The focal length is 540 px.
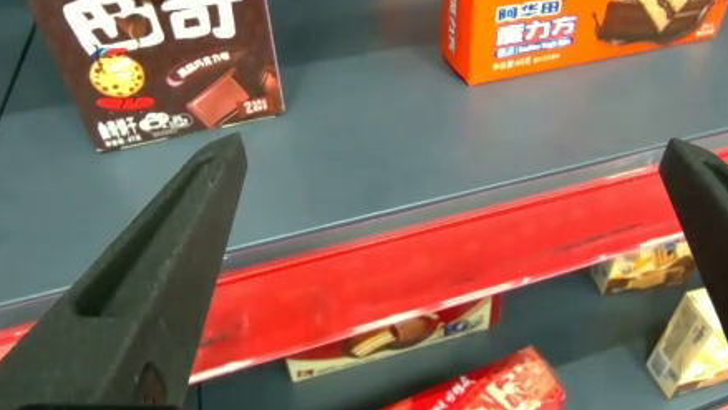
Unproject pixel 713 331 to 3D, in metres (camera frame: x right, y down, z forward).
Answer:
(0.357, 0.129, 0.522)

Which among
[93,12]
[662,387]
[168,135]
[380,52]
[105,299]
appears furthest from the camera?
[662,387]

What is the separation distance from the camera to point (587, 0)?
0.937ft

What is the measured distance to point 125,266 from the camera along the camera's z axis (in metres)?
0.09

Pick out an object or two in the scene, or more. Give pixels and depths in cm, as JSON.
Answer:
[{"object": "shelf", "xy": [388, 188], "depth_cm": 24.5}]

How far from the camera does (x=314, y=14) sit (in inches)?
15.17

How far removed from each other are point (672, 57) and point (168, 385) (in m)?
0.34

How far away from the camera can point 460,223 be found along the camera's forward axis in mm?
236

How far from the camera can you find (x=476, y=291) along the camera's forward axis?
0.809 ft

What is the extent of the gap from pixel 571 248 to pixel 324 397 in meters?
0.46

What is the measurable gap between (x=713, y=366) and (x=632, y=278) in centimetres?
15.6

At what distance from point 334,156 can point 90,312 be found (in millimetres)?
188

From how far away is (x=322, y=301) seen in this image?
23.2 centimetres

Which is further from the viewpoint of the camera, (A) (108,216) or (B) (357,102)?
(B) (357,102)

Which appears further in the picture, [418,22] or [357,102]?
[418,22]

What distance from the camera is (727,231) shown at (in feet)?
0.29

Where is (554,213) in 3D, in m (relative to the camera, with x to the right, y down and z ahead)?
(0.089, 0.004, 0.243)

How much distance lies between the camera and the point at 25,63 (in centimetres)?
35.1
